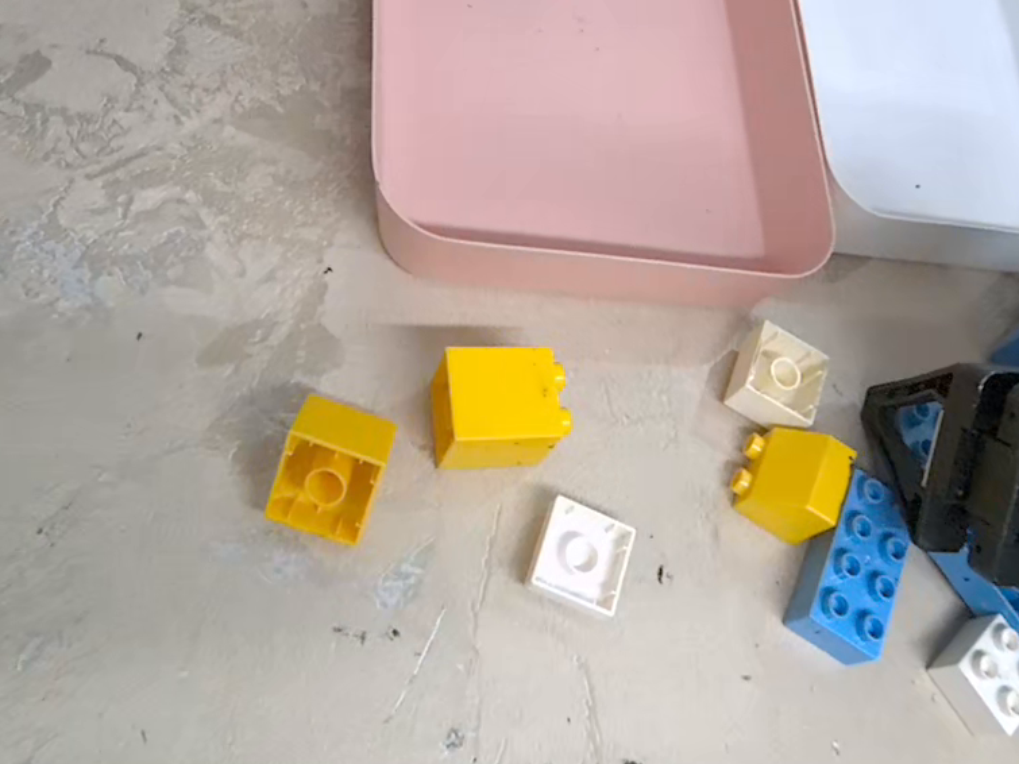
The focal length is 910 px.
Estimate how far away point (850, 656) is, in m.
0.35
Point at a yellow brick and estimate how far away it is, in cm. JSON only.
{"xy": [496, 394], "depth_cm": 30.8}
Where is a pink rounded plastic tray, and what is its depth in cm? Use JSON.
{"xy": [595, 101], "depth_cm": 40.0}
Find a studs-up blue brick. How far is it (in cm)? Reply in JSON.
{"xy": [856, 563], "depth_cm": 34.6}
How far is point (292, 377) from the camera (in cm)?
32.0
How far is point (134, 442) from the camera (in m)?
0.30
